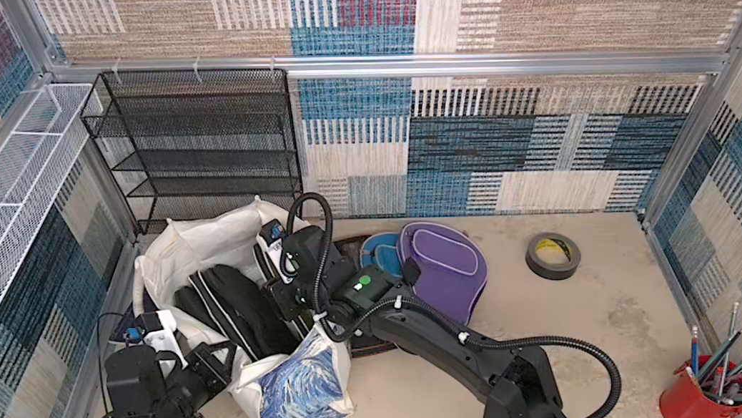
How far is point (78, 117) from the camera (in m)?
0.862
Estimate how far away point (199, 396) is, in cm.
70.2
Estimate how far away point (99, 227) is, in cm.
114.5
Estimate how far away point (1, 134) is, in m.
0.821
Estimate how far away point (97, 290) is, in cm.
113.5
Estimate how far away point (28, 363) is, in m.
0.897
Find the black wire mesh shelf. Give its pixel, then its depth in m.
(171, 140), 1.100 m
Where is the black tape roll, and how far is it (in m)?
(549, 256), 1.155 m
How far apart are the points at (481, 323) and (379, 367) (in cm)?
22.5
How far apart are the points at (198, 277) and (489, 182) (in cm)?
65.5
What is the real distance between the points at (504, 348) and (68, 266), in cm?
83.6
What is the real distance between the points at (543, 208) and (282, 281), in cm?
71.1
